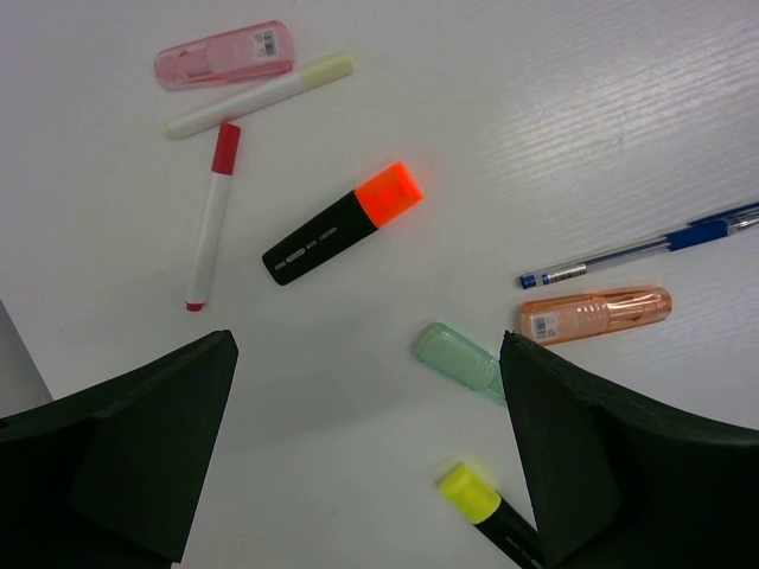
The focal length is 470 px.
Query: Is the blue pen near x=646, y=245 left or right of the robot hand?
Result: right
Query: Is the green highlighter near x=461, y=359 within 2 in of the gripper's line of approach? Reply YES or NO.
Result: NO
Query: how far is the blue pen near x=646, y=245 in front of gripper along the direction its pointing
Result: approx. 4.1 in
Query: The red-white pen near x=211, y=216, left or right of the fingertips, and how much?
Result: left: 4.0 in
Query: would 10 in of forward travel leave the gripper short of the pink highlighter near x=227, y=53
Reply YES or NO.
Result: NO
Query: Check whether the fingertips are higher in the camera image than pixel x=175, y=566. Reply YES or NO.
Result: YES
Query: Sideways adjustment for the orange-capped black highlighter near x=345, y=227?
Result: left: 0.6 in
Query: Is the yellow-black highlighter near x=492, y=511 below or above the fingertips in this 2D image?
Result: below
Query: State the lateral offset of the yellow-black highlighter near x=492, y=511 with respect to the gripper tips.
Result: right: 3.0 in
